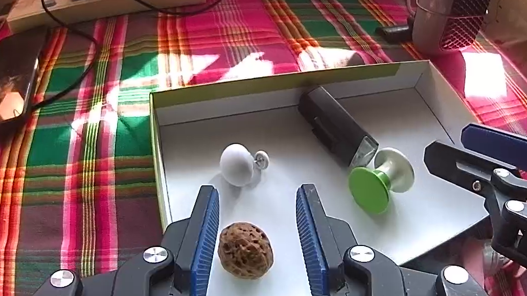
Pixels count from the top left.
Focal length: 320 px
(1) If this photo were printed on thin paper and held up to a light, would the white ball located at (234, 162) look to the right or left of the phone when seen from the front?
Solution: right
(2) A point further along the ray from the phone past the white ball lies on which side of the white ball, left or right?
Solution: right
(3) If this image were split down the middle into two tiles, which tile would hold the part of the box located at (405, 104), left or right?
Solution: right
